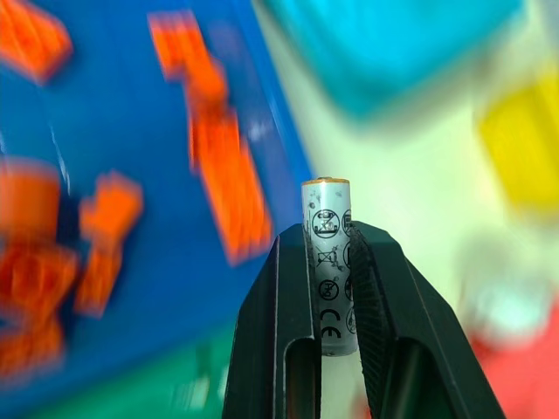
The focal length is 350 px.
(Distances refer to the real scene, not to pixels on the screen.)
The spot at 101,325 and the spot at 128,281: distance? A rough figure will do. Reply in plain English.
The distance of the spot at 101,325 from the spot at 128,281 is about 25 millimeters.
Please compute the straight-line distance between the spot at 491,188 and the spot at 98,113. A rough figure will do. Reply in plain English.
As the crow flies, the spot at 491,188 to the spot at 98,113 is 312 millimeters.
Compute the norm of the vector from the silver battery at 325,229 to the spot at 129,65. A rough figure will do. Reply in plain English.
A string stretched from the silver battery at 325,229 to the spot at 129,65 would measure 184 millimeters.
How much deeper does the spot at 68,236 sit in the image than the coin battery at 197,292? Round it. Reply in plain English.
This image doesn't seem to have a coin battery in it.
